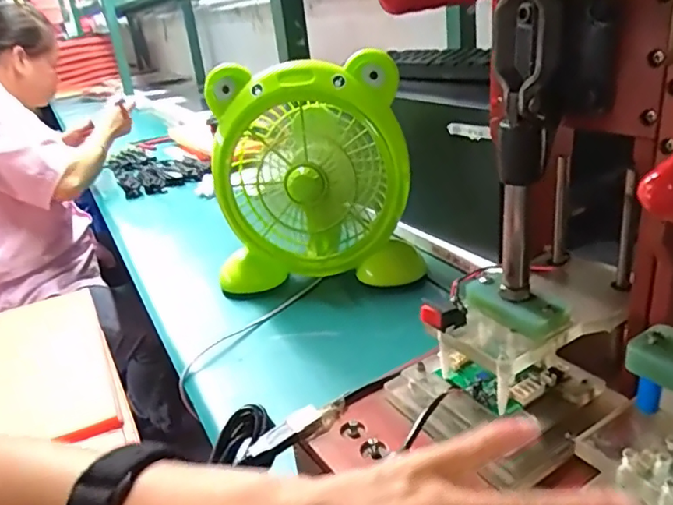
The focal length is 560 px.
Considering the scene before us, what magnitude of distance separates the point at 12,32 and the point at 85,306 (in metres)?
0.58

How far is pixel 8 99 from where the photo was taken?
1.11m

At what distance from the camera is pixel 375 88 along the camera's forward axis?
65.1 cm

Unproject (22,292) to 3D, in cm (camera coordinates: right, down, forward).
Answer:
(-68.6, 8.8, 123.9)

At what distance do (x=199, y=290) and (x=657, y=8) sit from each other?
112.8 centimetres

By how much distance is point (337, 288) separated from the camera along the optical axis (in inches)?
27.80

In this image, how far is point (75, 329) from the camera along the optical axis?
1.08 metres

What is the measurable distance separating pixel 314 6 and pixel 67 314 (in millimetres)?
1159

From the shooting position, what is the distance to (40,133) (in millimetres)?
1115

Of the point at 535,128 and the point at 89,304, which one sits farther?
the point at 89,304

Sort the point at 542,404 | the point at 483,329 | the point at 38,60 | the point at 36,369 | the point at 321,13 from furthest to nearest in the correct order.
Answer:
1. the point at 321,13
2. the point at 38,60
3. the point at 36,369
4. the point at 483,329
5. the point at 542,404

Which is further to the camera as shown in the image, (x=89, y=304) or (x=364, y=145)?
(x=89, y=304)

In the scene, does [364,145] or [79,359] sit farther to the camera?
[79,359]

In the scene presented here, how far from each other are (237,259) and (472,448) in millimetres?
547

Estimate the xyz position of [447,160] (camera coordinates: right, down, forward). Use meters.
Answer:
(0.136, -0.112, 0.689)

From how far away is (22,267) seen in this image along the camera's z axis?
1.23m

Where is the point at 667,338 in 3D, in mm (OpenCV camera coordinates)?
(157, 41, 264)

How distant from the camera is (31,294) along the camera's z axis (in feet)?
4.08

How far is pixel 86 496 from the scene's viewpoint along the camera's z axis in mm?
234

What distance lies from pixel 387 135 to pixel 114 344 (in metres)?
0.86

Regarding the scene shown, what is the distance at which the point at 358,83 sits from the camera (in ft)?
2.12

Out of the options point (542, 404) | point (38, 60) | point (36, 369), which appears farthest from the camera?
point (38, 60)

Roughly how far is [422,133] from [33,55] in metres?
0.96
